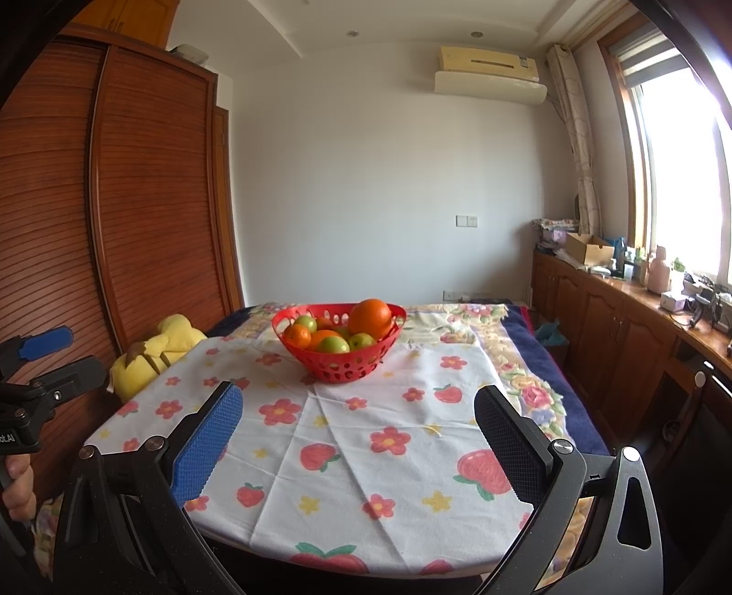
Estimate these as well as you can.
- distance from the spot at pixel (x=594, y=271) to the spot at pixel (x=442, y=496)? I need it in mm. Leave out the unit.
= 1567
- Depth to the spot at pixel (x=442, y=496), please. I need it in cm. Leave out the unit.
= 25.2
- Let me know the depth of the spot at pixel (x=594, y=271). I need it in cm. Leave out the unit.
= 115.7
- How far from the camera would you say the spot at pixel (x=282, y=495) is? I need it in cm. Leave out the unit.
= 26.1
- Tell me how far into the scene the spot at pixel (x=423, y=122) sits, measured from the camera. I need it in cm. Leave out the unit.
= 175.3
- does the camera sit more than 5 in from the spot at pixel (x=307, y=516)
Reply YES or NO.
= YES
